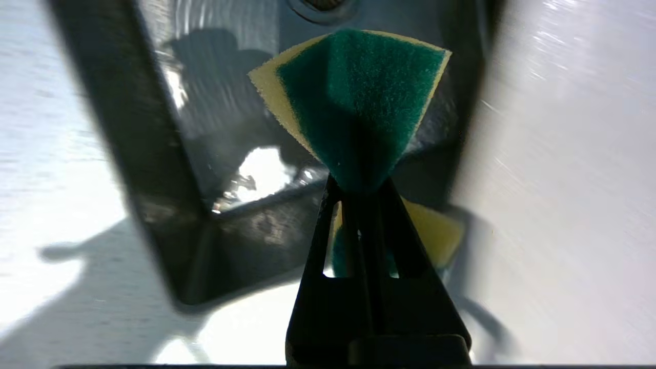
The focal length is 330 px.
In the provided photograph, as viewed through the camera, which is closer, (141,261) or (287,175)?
(141,261)

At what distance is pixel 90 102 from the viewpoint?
222mm

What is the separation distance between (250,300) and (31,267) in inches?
5.77

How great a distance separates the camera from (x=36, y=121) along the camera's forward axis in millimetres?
213

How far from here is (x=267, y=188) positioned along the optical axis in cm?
45.7

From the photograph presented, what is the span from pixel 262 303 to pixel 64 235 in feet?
0.475

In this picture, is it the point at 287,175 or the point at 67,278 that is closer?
the point at 67,278

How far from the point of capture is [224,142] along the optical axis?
443 millimetres

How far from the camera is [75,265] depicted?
22.8 cm

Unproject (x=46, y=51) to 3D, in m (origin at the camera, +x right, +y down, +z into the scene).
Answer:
(-0.179, -0.087, 0.211)

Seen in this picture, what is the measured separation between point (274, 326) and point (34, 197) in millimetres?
189

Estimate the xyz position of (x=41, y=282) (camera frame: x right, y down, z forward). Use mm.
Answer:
(-194, 63, 224)

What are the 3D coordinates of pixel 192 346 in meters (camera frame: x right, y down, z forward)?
(-0.105, 0.121, 0.255)

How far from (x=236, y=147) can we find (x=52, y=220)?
0.246 meters

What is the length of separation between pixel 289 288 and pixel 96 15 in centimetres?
27.8

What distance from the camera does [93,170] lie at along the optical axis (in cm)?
22.4

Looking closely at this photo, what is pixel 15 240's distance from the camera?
218 mm

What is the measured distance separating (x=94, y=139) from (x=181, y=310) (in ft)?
0.446

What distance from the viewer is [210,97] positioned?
43.8cm

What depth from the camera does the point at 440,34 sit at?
19.79 inches

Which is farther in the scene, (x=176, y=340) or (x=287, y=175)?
(x=287, y=175)
